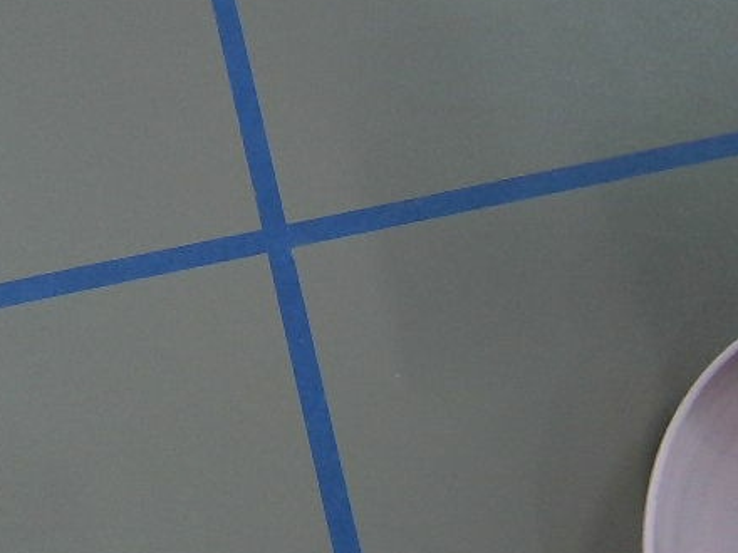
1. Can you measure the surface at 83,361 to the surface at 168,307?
~39 mm
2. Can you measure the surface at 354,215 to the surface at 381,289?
~33 mm
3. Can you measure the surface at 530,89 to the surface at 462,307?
~100 mm
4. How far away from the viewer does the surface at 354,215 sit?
~319 mm
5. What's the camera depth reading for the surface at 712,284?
~326 mm
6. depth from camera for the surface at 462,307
~314 mm
